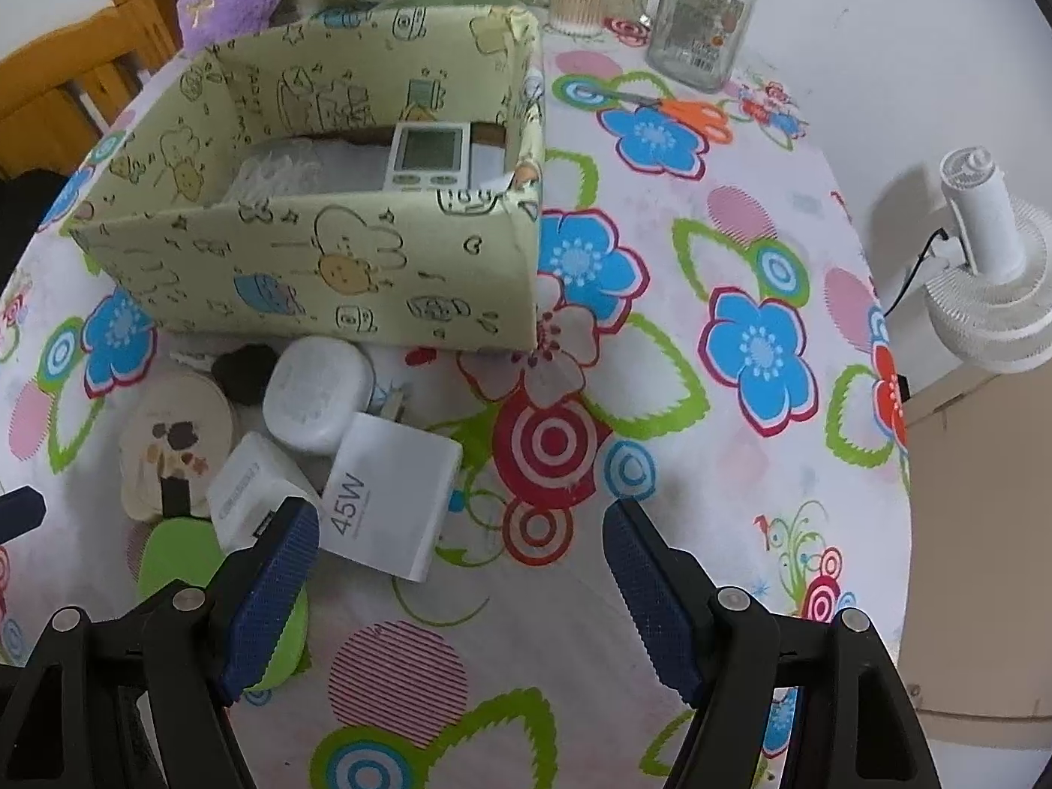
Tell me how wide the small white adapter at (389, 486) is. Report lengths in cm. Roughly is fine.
5 centimetres
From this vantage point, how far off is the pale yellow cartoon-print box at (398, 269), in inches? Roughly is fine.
6 inches
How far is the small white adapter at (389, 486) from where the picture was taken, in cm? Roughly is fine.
17 centimetres
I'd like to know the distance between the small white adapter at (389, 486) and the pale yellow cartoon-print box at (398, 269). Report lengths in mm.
77 millimetres
